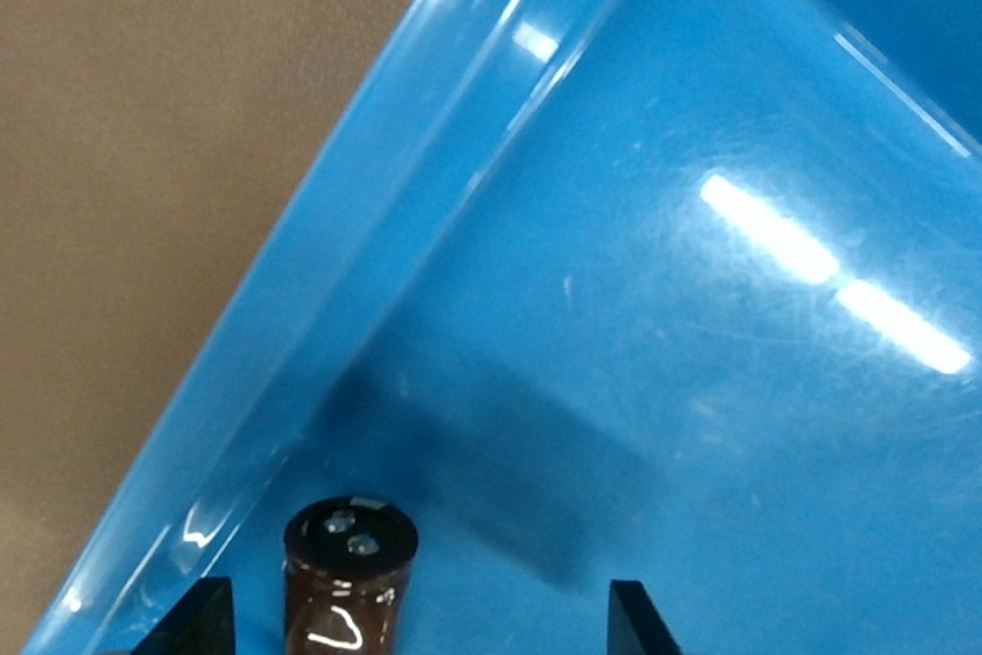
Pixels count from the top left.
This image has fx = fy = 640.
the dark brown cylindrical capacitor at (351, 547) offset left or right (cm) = 1.3 to the left
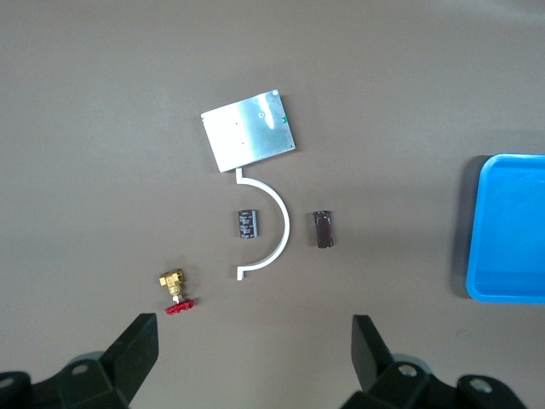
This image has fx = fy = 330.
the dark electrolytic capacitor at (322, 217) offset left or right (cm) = 9.0 to the right
